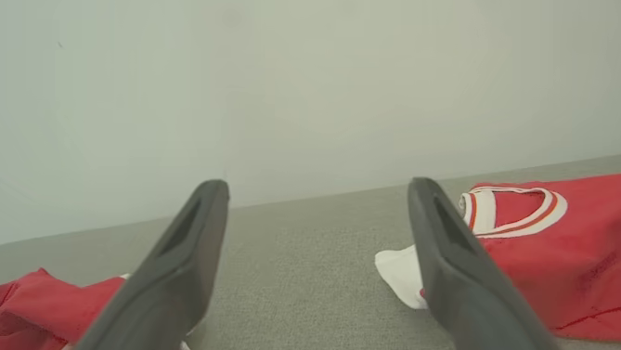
**What's the depth of the surface at (276, 330) in this frame? Use centimeters. Answer in JSON.**
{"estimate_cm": 34.4}

**What's the camera depth reading for the surface at (295, 60)? Use centimeters. Answer in JSON.**
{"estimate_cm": 62.1}

**How far away does the surface at (477, 7) sit from the point where this was shot? Use centimeters. Answer in JSON.**
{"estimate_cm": 54.9}

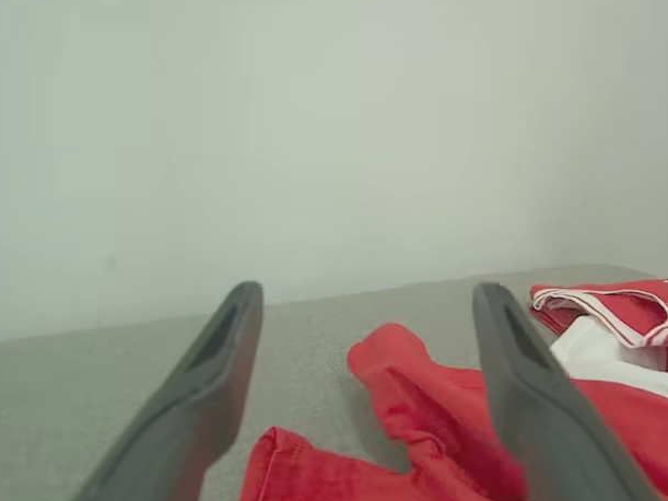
**What's the depth of the surface at (200, 135) in this frame? Use centimeters. Answer in JSON.**
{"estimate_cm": 52.3}

**What's the camera depth reading for the surface at (545, 147)? Use centimeters. Answer in JSON.**
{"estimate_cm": 72.4}

**How far away does the surface at (318, 391) sit from the point where this was shot? Use centimeters. Answer in JSON.**
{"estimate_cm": 34.3}

